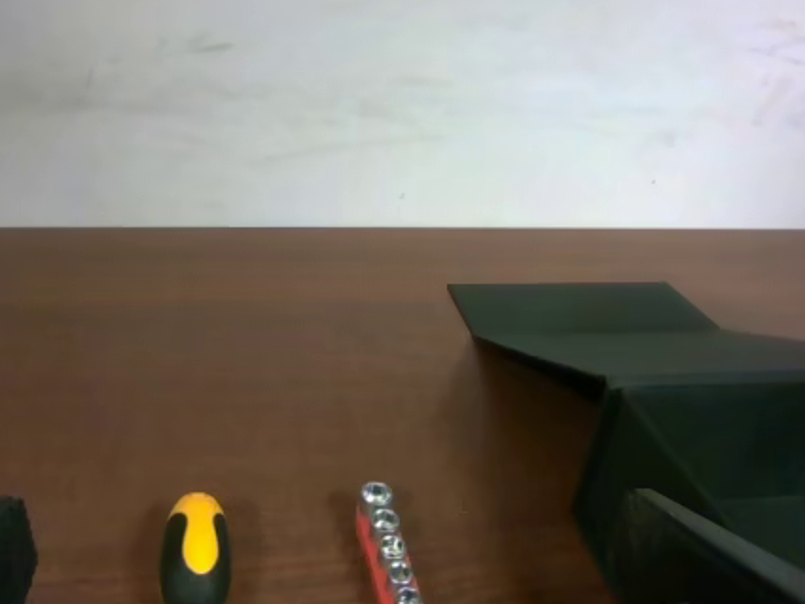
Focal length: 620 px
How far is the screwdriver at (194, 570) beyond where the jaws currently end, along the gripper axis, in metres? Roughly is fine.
0.10 m from the fingertips.
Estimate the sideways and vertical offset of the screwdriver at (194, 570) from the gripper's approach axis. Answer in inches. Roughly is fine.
You'd move 2 in left and 5 in down.
